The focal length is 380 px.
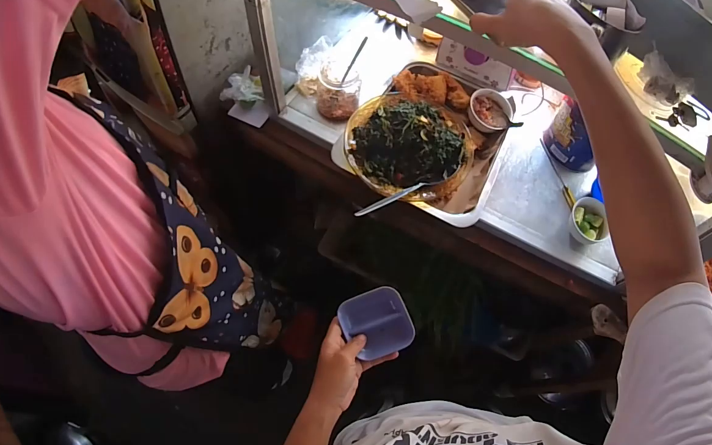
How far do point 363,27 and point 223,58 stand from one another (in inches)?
13.82

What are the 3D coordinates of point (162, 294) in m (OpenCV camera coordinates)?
(-0.237, 0.095, 0.413)

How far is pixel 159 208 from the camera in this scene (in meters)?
0.39

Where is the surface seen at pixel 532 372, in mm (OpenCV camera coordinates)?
(576, 540, 1121)

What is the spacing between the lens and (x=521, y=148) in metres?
0.71

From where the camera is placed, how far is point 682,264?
0.658 feet

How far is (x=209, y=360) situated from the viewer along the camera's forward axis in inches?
21.73

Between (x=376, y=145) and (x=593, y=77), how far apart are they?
16.08 inches

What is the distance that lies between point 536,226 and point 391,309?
34.3 cm

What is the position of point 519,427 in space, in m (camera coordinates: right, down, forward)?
(0.193, 0.272, 0.398)

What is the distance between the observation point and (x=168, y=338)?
45.6cm

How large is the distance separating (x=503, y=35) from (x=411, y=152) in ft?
1.10

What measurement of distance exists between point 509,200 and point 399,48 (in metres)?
0.44

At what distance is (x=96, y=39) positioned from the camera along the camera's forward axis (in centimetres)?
64.3

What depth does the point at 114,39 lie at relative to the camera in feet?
1.91

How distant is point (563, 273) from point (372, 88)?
1.713 ft

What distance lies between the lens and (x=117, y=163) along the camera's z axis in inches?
13.26

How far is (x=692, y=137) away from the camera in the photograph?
30.8 centimetres
